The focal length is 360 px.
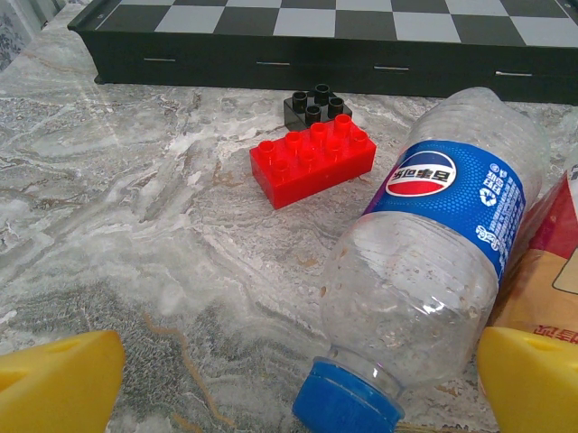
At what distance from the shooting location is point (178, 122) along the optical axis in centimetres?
24.0

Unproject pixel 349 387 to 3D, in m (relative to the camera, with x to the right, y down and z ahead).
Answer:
(0.017, 0.050, 0.104)

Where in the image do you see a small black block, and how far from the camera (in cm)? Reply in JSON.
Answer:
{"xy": [316, 107], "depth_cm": 21.0}

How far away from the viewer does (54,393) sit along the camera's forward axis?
2.72 inches

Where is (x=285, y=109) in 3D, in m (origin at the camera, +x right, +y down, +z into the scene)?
(-0.005, -0.068, 0.225)

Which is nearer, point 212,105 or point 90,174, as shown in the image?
point 90,174

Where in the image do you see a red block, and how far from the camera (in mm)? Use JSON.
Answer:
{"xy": [312, 161], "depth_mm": 185}

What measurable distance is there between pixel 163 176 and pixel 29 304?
92 millimetres

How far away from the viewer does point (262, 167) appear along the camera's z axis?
0.19 meters

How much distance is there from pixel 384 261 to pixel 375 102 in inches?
6.53

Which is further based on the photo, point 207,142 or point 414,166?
point 207,142

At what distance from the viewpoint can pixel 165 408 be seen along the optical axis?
135 mm

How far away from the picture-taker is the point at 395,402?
106mm

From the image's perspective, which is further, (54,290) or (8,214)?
(8,214)

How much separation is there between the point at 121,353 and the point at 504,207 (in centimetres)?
13.3

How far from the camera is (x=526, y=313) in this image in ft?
0.35

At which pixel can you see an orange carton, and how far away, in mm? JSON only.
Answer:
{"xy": [542, 271], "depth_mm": 116}

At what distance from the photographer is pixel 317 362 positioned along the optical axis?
117 millimetres

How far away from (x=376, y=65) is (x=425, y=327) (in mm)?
184

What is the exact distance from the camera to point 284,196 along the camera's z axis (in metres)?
0.19
